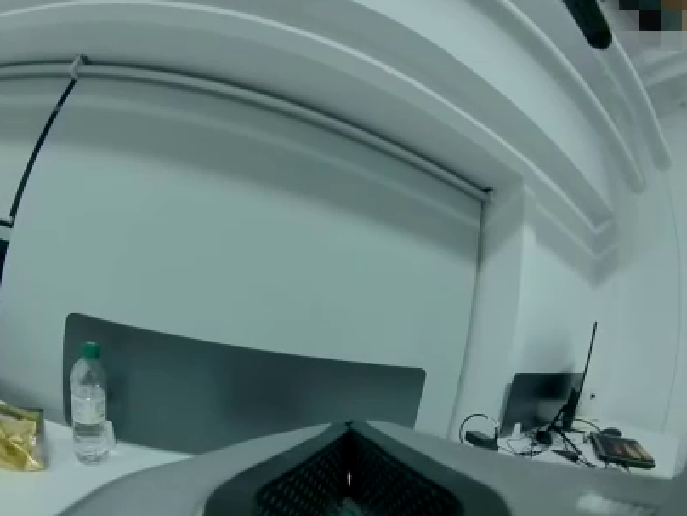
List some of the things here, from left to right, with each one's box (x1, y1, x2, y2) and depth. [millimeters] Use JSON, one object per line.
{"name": "grey desk divider", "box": [63, 313, 425, 453], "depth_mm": 426}
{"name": "black computer monitor", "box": [500, 373, 582, 431], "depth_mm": 862}

